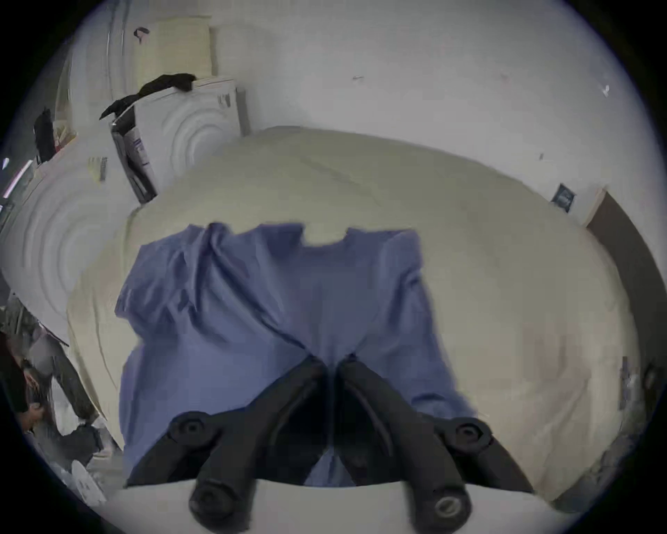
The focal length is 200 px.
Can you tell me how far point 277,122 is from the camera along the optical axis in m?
0.86

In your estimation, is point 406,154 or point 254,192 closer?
point 254,192

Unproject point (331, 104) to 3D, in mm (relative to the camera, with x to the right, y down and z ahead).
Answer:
(-13, -784, 731)

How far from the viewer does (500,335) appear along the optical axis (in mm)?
182

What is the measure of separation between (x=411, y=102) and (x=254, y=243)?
909 mm

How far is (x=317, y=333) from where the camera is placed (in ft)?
0.61

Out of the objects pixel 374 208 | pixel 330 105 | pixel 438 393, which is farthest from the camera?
pixel 330 105

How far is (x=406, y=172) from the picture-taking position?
45.4cm

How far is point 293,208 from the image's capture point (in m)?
0.32

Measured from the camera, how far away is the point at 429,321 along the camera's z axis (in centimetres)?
19.7

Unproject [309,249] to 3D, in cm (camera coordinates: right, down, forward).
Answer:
(-3.2, -2.4, 25.7)

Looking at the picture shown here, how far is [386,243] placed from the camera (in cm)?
26.5

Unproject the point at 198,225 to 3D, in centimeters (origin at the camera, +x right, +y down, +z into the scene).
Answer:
(-24.7, -7.7, 30.0)

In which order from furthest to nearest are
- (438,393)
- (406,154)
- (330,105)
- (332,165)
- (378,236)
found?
(330,105)
(406,154)
(332,165)
(378,236)
(438,393)

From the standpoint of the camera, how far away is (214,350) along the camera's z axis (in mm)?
169

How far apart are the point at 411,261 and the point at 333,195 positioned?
0.632 ft

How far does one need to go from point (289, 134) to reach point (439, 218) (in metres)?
0.76

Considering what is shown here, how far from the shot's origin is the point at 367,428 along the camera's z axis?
2.41 inches

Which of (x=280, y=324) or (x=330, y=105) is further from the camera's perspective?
(x=330, y=105)

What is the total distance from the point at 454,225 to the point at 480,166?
2.172ft

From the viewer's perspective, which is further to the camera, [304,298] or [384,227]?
[384,227]

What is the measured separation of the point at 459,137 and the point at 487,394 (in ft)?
3.25

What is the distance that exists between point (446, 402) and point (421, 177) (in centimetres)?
48.6
